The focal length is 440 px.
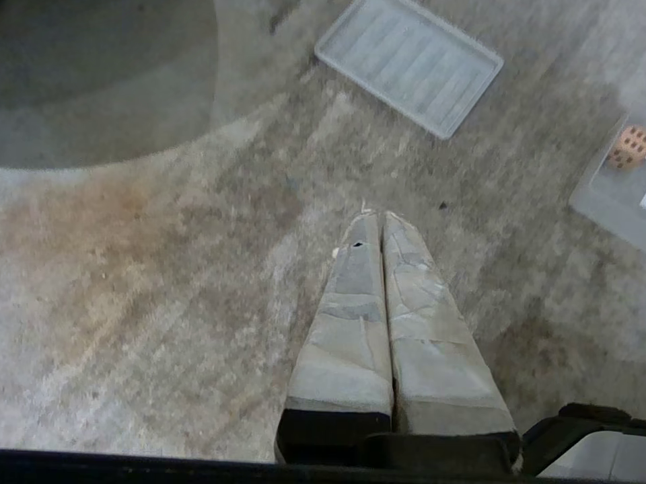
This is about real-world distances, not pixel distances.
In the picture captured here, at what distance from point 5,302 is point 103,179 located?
0.749 ft

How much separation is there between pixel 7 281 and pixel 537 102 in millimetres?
886

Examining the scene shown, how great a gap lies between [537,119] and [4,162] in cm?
86.6

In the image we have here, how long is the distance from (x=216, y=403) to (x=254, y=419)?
0.193ft

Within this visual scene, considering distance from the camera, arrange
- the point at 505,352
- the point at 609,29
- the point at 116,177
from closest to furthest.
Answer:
the point at 505,352 < the point at 116,177 < the point at 609,29

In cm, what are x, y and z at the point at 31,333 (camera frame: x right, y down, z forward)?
(-42.1, 13.4, 63.9)

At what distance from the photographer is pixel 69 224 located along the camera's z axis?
67.7 centimetres

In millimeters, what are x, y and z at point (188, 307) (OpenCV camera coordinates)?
(-198, 97, 645)

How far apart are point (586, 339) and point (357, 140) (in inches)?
18.27

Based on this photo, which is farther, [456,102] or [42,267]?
[456,102]

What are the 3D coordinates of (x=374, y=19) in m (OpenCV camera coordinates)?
(0.091, -0.388, 0.757)

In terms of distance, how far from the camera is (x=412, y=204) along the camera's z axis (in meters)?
0.68

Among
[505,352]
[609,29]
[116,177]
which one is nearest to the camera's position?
[505,352]

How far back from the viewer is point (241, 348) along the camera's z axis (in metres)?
0.63

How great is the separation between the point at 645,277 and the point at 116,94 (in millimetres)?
896

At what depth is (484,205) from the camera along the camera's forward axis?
0.68m

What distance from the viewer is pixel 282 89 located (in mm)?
729

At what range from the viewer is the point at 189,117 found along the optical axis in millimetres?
718

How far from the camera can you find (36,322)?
64.2cm

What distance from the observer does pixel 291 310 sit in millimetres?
643

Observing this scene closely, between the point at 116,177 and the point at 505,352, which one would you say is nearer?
the point at 505,352

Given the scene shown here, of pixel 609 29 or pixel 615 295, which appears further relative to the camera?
pixel 609 29

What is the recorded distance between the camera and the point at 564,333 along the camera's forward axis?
0.63 meters
